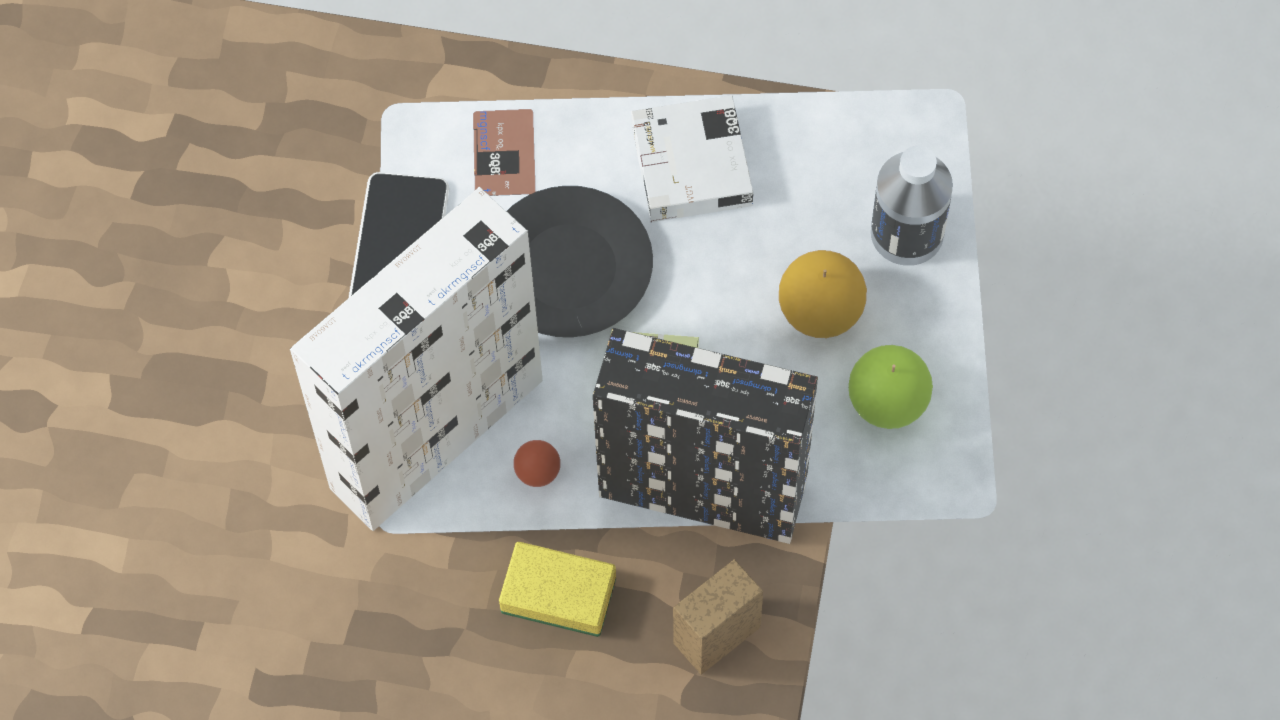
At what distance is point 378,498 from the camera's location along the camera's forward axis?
243.5 centimetres

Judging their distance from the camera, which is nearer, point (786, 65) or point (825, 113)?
point (825, 113)

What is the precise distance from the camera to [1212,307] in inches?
141.32

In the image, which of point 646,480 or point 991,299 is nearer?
point 646,480

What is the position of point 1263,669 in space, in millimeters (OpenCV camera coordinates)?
(717, 356, 3399)

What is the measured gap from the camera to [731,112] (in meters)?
2.611

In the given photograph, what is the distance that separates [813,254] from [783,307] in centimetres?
5.2

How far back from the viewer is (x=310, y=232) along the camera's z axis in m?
2.598

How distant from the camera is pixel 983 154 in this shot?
144.89 inches

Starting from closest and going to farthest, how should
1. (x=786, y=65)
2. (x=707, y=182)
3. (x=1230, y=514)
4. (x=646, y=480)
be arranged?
(x=646, y=480) < (x=707, y=182) < (x=1230, y=514) < (x=786, y=65)

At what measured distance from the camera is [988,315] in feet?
11.774

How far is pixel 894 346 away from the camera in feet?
8.154

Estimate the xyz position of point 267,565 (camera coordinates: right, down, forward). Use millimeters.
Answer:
(-311, 172, 2469)

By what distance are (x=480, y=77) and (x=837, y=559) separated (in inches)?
39.74

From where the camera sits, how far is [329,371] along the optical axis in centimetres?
222.8

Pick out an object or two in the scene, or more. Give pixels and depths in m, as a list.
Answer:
- box (703, 434): 2.307 m

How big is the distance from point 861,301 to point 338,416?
492 millimetres

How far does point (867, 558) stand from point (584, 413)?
1007 mm
